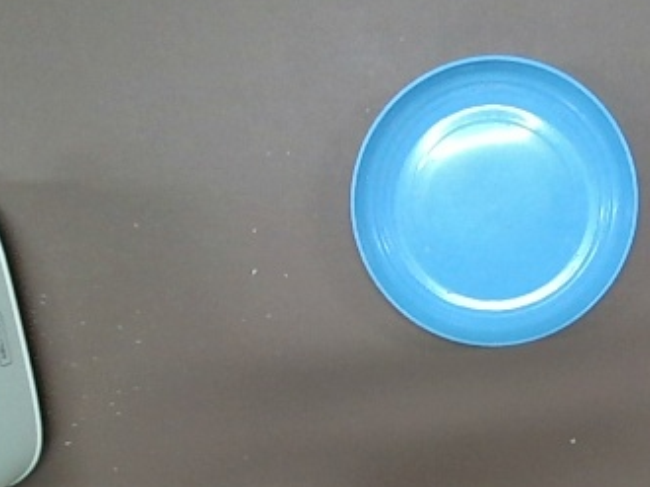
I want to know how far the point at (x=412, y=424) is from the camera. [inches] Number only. 22.2
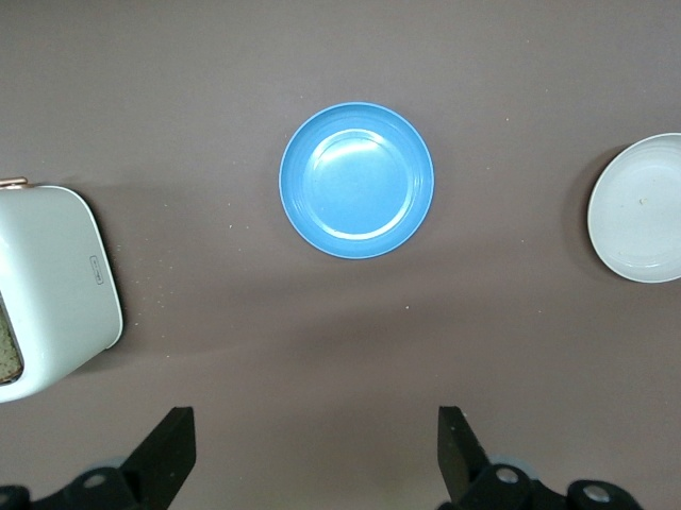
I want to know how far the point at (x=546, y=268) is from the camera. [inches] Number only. 22.7
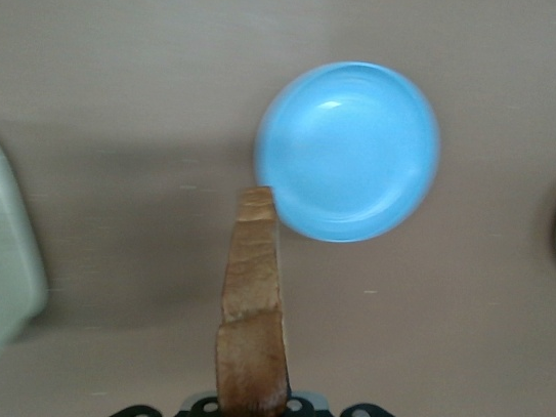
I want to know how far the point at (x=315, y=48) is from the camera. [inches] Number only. 16.6
